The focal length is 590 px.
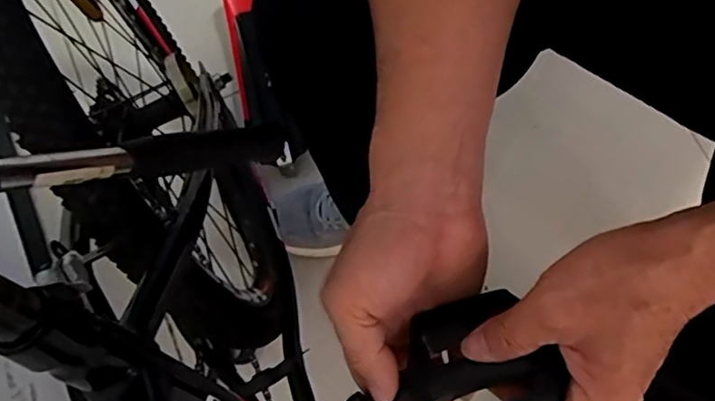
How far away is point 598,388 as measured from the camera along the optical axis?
26.7 cm

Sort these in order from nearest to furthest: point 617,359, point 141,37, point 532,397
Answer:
point 617,359, point 532,397, point 141,37

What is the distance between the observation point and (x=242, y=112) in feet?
2.781

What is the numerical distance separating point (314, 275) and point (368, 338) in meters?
0.566

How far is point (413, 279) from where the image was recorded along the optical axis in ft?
1.005

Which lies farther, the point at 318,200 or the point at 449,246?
the point at 318,200

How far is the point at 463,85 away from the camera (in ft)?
1.014

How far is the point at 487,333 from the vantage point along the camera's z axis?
312mm

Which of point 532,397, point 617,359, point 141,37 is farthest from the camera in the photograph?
point 141,37

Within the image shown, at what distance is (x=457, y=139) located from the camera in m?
0.313

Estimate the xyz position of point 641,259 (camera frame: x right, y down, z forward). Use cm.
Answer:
(13.2, 2.7, 26.5)

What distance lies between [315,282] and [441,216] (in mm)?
576

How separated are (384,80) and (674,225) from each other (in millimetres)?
160

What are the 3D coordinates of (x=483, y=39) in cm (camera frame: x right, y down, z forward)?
(6.5, -8.1, 30.7)

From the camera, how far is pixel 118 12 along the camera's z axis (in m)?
0.733

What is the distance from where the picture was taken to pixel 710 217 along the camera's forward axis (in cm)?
26.8

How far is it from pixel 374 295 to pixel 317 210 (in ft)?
1.655

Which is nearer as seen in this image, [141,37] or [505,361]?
[505,361]

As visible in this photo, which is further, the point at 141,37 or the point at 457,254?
the point at 141,37

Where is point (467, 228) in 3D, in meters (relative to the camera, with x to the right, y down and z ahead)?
(0.061, 0.015, 0.320)

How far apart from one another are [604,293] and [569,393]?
0.187 ft

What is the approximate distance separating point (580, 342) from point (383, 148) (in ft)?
0.459

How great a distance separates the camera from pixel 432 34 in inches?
11.77
